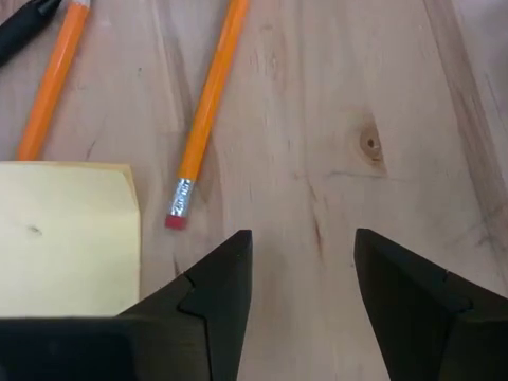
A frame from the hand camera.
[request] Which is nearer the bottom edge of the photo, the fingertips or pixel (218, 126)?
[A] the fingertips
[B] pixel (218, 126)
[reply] [A] the fingertips
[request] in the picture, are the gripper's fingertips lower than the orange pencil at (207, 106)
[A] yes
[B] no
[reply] [A] yes
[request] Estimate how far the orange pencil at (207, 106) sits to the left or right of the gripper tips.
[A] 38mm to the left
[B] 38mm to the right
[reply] [A] 38mm to the left
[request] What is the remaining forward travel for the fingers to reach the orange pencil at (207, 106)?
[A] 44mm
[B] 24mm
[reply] [A] 44mm
